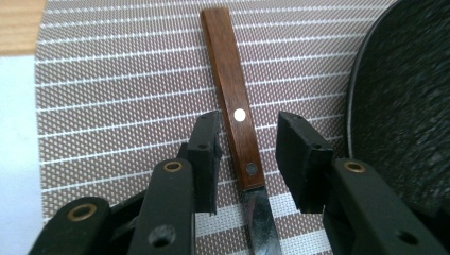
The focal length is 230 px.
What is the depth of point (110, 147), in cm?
11.5
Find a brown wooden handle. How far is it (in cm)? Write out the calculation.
Pixel: (215, 20)
Endpoints: (220, 100), (246, 94)
Size in the image = √((246 - 220)² + (100 - 94)²) = 27 px
Actual size ≈ 1.4 cm
Distance = focal length · actual size / size in the image = 230 · 1.4 / 27 = 11.9 cm
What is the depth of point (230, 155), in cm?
12.3
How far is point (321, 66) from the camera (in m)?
0.142
